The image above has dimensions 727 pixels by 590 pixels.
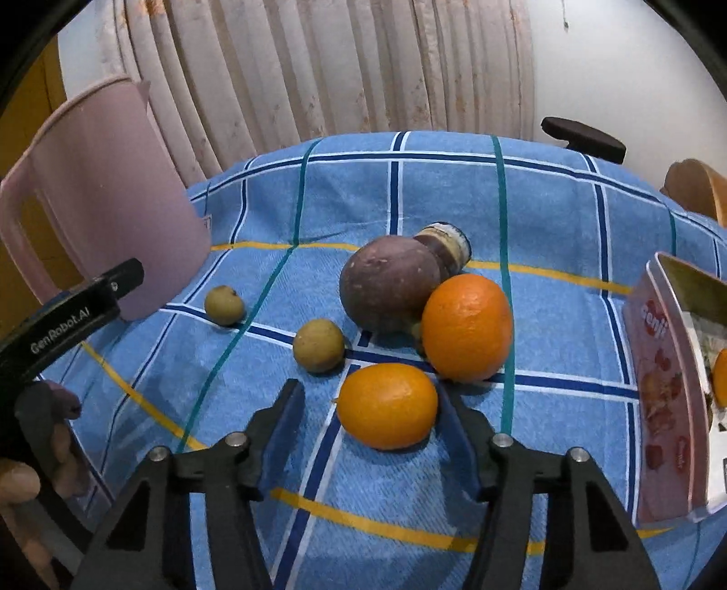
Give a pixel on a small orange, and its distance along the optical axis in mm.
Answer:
(386, 403), 94 mm

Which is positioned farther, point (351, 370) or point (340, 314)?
point (340, 314)

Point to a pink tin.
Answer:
[658, 385]

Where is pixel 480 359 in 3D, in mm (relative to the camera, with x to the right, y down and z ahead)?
(43, 18, 98)

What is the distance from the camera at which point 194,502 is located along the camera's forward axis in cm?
9.5

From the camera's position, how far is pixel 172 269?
20.1 centimetres

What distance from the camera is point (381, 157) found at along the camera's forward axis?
187 mm

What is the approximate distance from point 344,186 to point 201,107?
0.736 m

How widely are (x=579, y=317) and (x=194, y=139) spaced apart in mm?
878

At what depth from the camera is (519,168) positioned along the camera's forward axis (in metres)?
0.155

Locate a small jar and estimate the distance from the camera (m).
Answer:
(448, 246), 0.143 m

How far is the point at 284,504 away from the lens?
9.7 centimetres

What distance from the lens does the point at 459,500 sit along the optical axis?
0.089 meters

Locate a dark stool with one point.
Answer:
[584,136]

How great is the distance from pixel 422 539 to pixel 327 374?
3.58 inches

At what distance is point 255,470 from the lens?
6.2cm

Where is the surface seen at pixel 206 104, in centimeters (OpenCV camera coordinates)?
(-45.0, -58.9, 52.3)

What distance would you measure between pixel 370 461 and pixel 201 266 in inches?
8.95

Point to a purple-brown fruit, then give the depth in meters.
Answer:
[386,283], 0.116 meters

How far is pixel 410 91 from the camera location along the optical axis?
85.2 centimetres

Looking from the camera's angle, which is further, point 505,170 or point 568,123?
point 568,123

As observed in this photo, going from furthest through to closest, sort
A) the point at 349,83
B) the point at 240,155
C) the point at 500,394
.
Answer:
the point at 349,83
the point at 240,155
the point at 500,394
